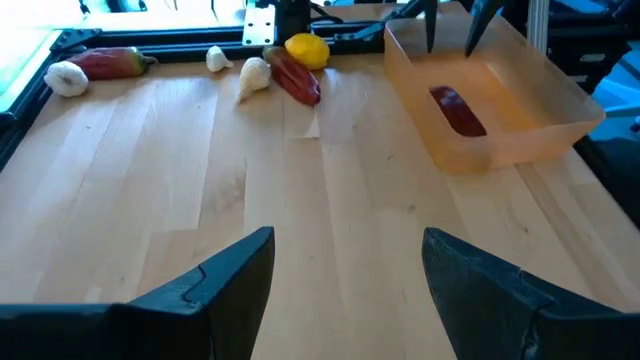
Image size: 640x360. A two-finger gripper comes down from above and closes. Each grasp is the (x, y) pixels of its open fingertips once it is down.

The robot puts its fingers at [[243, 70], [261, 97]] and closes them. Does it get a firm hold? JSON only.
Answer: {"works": true}

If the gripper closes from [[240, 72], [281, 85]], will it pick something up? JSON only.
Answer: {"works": true}

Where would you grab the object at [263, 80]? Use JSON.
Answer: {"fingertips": [[234, 85], [277, 81]]}

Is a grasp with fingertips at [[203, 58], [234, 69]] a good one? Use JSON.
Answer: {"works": true}

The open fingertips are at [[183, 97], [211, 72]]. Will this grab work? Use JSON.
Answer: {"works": false, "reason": "misses"}

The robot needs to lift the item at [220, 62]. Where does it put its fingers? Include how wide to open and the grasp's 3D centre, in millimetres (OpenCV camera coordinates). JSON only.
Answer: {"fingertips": [[194, 67], [242, 62]], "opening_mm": 74, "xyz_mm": [-162, -183, 500]}

